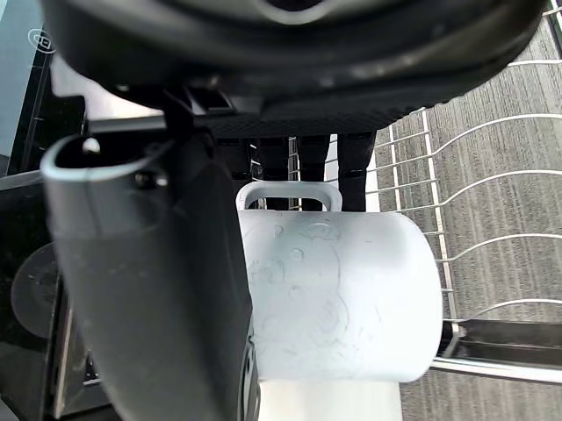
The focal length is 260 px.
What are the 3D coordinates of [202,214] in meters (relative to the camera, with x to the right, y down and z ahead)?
(-0.015, 0.000, 0.048)

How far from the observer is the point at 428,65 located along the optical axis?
0.046 metres

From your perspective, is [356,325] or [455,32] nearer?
[455,32]

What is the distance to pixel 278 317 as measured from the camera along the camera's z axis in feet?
0.269

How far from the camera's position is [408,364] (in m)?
0.087

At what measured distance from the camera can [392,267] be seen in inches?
3.64

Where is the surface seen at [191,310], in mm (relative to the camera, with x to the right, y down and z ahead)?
(-16, 17, 46)

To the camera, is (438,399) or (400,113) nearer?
(400,113)

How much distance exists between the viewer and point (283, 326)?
8.2 cm

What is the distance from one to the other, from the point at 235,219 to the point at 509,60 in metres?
0.064

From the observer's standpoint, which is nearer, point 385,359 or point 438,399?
point 385,359

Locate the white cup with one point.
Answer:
(342,297)

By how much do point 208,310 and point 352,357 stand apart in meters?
0.057

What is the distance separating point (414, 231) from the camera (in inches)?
4.06

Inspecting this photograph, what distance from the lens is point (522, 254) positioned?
0.492 meters

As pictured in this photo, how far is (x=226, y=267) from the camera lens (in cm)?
5.6

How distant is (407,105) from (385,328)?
6.7 centimetres

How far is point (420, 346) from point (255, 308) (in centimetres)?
5.5

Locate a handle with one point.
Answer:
(289, 190)
